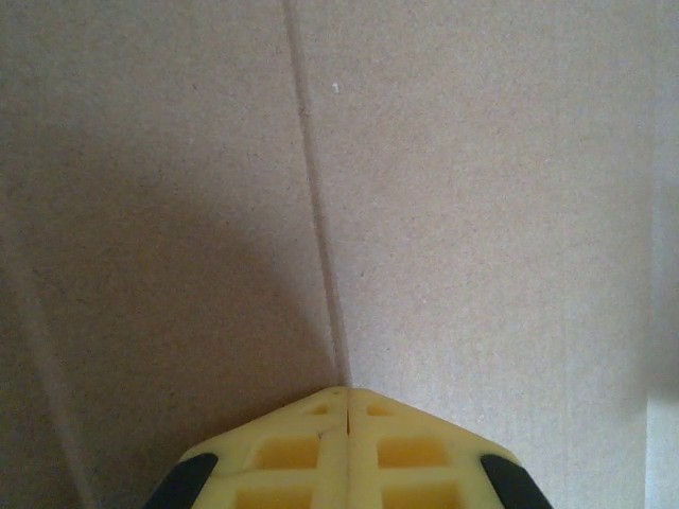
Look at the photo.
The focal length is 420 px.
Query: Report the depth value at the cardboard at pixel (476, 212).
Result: 0.114 metres
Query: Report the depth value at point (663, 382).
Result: 0.202 metres
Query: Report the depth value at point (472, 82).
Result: 0.108 metres
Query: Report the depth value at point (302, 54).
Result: 0.082 metres
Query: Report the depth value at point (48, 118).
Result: 0.061 metres
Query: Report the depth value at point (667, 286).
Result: 0.192 metres
